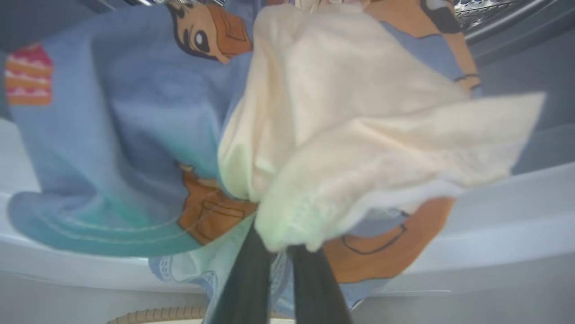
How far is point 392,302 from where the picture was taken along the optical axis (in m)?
0.322

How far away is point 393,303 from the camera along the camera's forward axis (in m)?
0.321

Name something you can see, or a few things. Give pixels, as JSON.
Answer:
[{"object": "clothes", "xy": [314, 135]}]
